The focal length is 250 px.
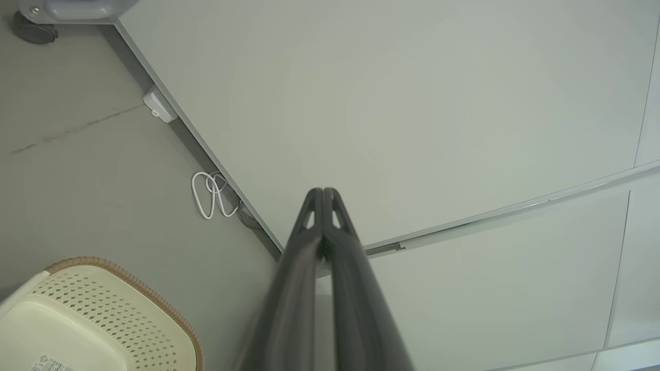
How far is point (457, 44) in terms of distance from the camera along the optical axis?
58.7 centimetres

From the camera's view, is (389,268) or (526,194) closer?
(526,194)

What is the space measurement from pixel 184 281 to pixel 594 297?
5.131 ft

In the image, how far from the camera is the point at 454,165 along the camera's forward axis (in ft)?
2.461

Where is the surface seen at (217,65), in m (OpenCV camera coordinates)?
(-0.288, -0.285, 0.638)

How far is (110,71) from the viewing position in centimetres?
61.5

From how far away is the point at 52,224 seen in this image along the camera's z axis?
0.411 meters

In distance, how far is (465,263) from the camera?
95.1 centimetres

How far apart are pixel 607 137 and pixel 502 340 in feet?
3.501

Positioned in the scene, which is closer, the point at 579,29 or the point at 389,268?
the point at 579,29

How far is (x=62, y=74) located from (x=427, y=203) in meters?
0.995

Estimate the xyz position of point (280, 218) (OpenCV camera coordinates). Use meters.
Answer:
(-0.177, 0.146, 0.890)

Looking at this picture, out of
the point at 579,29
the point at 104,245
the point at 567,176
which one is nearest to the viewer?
the point at 104,245

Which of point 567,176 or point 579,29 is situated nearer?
point 579,29

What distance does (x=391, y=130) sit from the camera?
27.71 inches

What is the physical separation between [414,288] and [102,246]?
1035 mm

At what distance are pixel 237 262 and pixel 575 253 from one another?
121.3 centimetres

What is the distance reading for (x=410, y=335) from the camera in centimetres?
119.9

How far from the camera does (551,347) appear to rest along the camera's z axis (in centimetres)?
121.8

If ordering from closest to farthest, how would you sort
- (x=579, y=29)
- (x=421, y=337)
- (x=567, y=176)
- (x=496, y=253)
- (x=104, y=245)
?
(x=104, y=245)
(x=579, y=29)
(x=567, y=176)
(x=496, y=253)
(x=421, y=337)

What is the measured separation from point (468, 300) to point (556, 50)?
96.3 centimetres

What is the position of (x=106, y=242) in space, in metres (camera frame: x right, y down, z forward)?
(-0.448, 0.132, 0.486)

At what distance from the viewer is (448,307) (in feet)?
3.587
